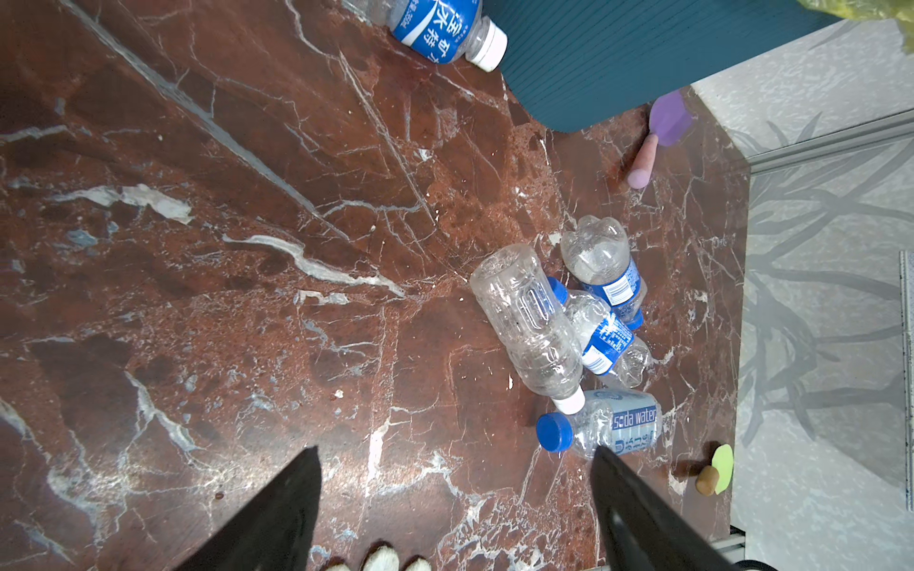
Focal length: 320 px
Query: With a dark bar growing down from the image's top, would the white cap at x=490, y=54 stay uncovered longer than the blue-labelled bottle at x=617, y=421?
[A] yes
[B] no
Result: [B]
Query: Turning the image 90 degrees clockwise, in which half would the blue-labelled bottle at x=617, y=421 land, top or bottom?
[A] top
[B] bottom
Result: [B]
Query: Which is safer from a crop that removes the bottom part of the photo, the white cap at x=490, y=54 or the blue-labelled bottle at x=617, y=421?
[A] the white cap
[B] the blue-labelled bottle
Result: [A]
